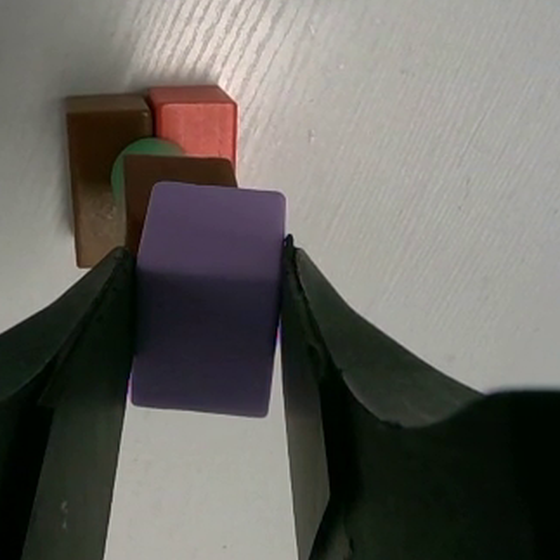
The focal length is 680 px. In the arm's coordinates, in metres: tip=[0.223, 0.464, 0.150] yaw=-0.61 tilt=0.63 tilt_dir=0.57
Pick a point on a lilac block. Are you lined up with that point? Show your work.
Lilac block: pixel (208, 319)
Spot straight below the gripper: (209, 257)
Offset right in the picture ≈ -0.003 m
Offset up in the picture ≈ -0.007 m
Picture right, in the arm's axes = (cos(yaw), sin(yaw)) = (cos(-0.61), sin(-0.61)) = (0.820, -0.573)
Picture up, in the arm's axes = (-sin(yaw), cos(yaw)) = (0.573, 0.820)
Move = offset right × picture right + offset up × picture up = -0.003 × (0.820, -0.573) + (-0.007) × (0.573, 0.820) = (-0.006, -0.004) m
Target = tip + move = (0.223, 0.464) + (-0.006, -0.004) = (0.217, 0.460) m
Length of the move = √((-0.006)² + (-0.004)²) = 0.007 m
Lined up (within 0.02 m)? 0.007 < 0.02, so yes
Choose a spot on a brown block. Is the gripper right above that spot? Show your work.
Brown block: pixel (97, 201)
Spot straight below the gripper: (209, 257)
Offset right in the picture ≈ -0.018 m
Offset up in the picture ≈ -0.022 m, after correcting for the viewing angle (in raw pixels, the point is above the landing spot)
Picture right, in the arm's axes = (cos(yaw), sin(yaw)) = (cos(-0.61), sin(-0.61)) = (0.820, -0.573)
Picture up, in the arm's axes = (-sin(yaw), cos(yaw)) = (0.573, 0.820)
Move = offset right × picture right + offset up × picture up = -0.018 × (0.820, -0.573) + (-0.022) × (0.573, 0.820) = (-0.027, -0.008) m
Target = tip + move = (0.223, 0.464) + (-0.027, -0.008) = (0.196, 0.456) m
Length of the move = √((-0.027)² + (-0.008)²) = 0.028 m
Lined up (within 0.02 m)? 0.028 ≥ 0.02, so no
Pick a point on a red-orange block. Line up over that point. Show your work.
Red-orange block: pixel (196, 125)
Spot straight below the gripper: (209, 257)
Offset right in the picture ≈ 0.019 m
Offset up in the picture ≈ 0.005 m
Picture right, in the arm's axes = (cos(yaw), sin(yaw)) = (cos(-0.61), sin(-0.61)) = (0.820, -0.573)
Picture up, in the arm's axes = (-sin(yaw), cos(yaw)) = (0.573, 0.820)
Move = offset right × picture right + offset up × picture up = 0.019 × (0.820, -0.573) + 0.005 × (0.573, 0.820) = (0.018, -0.007) m
Target = tip + move = (0.223, 0.464) + (0.018, -0.007) = (0.241, 0.457) m
Length of the move = √(0.018² + (-0.007)²) = 0.019 m
Lined up before moving (within 0.02 m)? 0.019 < 0.02, so yes
